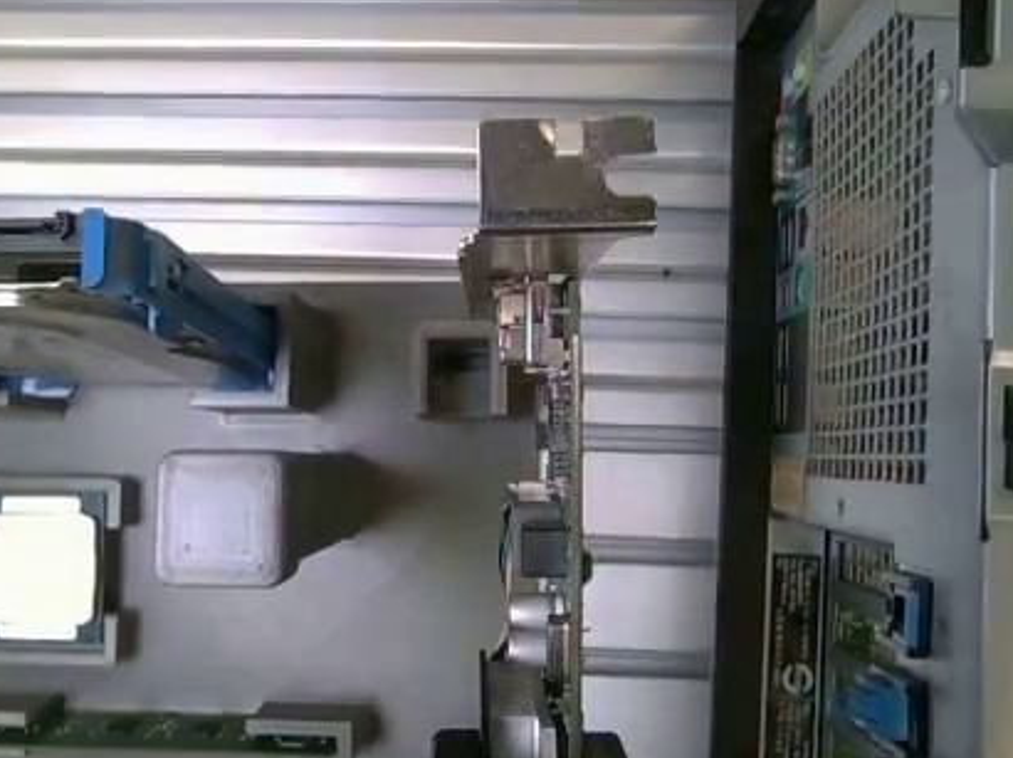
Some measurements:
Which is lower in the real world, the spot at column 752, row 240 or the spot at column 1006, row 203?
The spot at column 752, row 240.
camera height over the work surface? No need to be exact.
347 mm.
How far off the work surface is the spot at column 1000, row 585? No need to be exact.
168 mm.
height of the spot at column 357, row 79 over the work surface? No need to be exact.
0 mm.
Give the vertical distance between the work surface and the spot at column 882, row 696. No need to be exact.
133 mm.
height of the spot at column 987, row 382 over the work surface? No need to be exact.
167 mm.
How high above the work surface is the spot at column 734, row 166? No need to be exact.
16 mm.
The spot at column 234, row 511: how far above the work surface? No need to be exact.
149 mm.
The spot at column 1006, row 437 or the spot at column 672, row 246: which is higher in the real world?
The spot at column 1006, row 437.
